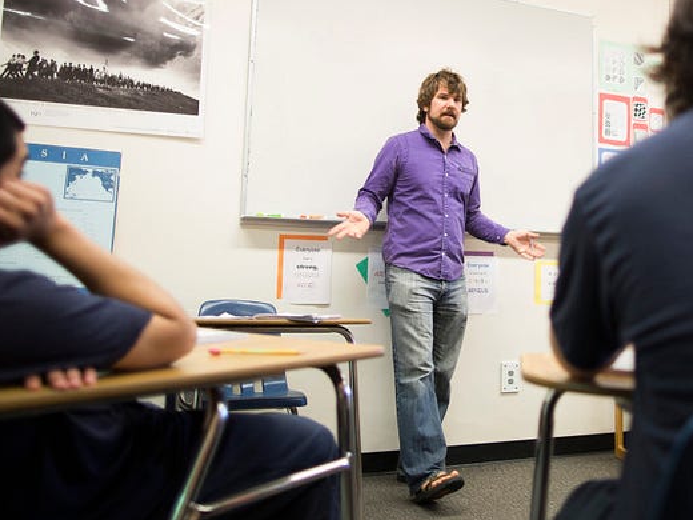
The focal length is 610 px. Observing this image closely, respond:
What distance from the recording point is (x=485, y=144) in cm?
297

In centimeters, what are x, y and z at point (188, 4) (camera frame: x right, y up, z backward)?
(-67, 110, -266)

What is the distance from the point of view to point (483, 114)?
2963mm

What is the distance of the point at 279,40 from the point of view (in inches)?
107

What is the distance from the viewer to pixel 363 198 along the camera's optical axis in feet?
8.41

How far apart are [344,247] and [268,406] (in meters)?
0.88

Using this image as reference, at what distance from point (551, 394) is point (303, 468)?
0.43 meters

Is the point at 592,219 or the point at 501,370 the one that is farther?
the point at 501,370

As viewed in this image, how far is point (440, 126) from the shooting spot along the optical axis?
104 inches

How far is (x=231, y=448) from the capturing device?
102 cm

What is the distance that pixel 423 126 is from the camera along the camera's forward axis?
2.66 m

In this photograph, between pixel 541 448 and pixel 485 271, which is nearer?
pixel 541 448

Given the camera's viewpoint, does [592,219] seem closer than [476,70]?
Yes

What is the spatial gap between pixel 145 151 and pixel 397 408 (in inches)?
58.4

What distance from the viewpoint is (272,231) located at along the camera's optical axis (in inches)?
107

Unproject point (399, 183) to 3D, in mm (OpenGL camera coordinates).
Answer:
(234, 336, -2633)

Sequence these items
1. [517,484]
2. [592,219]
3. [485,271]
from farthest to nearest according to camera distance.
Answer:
[485,271] > [517,484] > [592,219]

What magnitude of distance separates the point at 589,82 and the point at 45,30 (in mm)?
2579

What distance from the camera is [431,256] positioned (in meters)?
2.54

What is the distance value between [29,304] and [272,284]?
6.43ft

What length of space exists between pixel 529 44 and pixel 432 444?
2.06 m

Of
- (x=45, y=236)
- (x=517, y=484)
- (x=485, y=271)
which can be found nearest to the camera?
(x=45, y=236)

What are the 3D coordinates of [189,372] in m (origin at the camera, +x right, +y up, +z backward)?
(-0.19, -0.14, -0.80)
